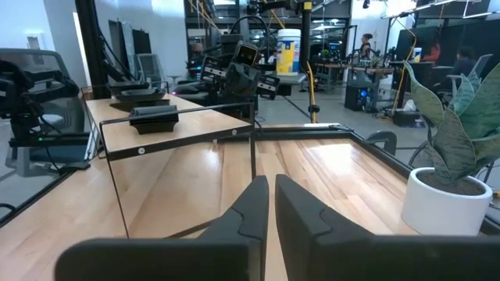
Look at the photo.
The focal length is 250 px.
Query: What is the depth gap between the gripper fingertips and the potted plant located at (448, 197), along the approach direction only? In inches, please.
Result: 7.4 inches
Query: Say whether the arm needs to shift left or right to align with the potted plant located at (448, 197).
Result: Right
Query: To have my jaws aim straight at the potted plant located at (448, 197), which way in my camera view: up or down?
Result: Down
